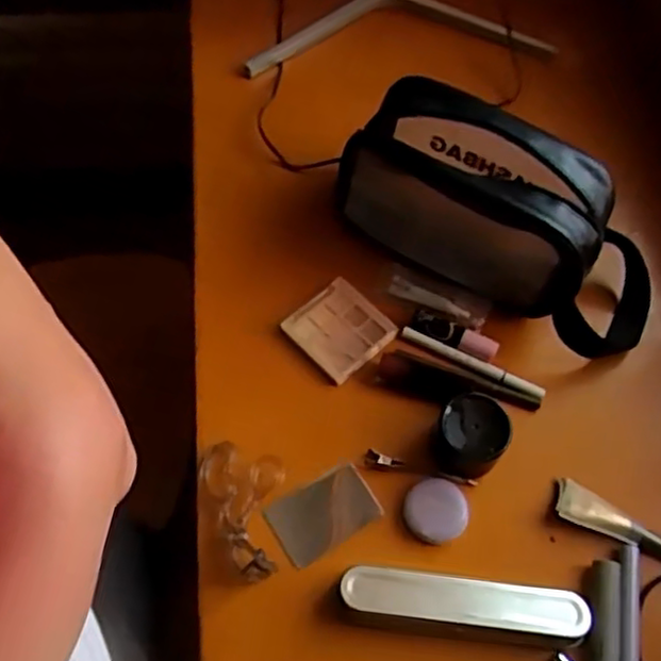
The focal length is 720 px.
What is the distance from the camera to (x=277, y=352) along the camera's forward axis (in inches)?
23.34

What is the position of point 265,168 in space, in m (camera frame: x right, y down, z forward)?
(-0.061, -0.152, 0.675)

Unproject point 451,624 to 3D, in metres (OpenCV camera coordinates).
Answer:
(0.080, 0.195, 0.475)

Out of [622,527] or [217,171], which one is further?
[217,171]

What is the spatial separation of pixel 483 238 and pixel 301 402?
0.632 feet

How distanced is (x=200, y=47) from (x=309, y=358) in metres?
0.353

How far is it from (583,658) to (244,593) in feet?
0.773

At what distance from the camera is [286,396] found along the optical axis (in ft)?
1.883

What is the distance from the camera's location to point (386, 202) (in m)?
0.591

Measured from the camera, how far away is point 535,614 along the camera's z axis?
477 millimetres

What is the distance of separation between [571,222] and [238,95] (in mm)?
356

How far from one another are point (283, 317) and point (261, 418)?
88mm

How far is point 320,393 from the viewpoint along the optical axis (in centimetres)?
57.5

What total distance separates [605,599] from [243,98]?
54.2 cm

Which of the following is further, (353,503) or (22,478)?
(353,503)

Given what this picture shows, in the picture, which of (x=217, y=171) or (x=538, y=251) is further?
(x=217, y=171)

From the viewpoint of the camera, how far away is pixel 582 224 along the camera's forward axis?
1.748ft

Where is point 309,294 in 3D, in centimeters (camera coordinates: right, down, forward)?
(-1.8, -3.1, 61.2)

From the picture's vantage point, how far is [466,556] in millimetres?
516

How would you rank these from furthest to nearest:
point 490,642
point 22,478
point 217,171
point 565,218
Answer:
point 217,171
point 565,218
point 490,642
point 22,478

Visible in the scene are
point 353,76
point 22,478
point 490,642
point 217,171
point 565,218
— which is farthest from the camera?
point 353,76

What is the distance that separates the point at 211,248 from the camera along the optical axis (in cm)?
62.4

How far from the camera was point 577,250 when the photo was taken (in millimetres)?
524
